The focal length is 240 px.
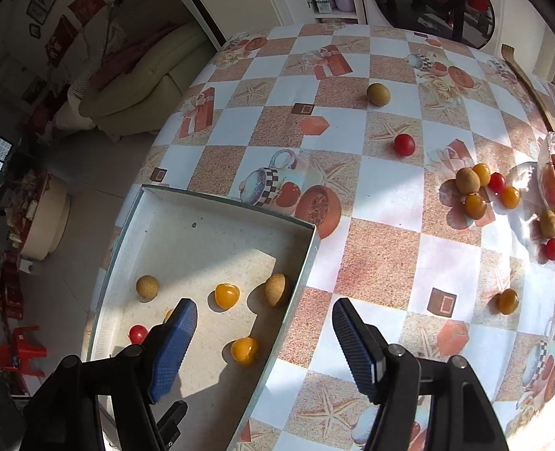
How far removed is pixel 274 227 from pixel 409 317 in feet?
0.457

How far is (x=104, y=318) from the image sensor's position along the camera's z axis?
0.220 m

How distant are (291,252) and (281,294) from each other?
4.4 centimetres

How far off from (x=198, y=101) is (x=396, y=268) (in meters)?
0.349

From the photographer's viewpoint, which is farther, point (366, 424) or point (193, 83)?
point (193, 83)

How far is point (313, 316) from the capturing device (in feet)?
0.595

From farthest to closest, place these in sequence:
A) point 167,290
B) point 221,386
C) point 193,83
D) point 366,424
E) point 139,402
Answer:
point 193,83 → point 167,290 → point 221,386 → point 366,424 → point 139,402

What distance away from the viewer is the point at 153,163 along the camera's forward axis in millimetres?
299

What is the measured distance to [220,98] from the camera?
0.314 meters

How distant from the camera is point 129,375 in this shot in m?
0.055

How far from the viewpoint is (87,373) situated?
2.12 inches

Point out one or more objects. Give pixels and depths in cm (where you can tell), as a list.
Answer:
- white shallow box (227, 212): 22.5 cm
- wooden backscratcher (526, 84)
- sofa (133, 89): 77.5 cm
- red tomato (403, 144): 19.1 cm
- longan (378, 94): 21.3 cm
- orange fruit (508, 301)

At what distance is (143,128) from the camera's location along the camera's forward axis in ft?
3.649

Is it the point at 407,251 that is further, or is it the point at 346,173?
the point at 346,173

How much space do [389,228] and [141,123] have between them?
1340mm

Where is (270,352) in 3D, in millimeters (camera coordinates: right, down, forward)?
(-4, 86, 147)

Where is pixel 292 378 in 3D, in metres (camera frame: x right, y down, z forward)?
(0.014, 0.125, 0.167)

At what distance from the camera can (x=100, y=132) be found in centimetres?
170.5
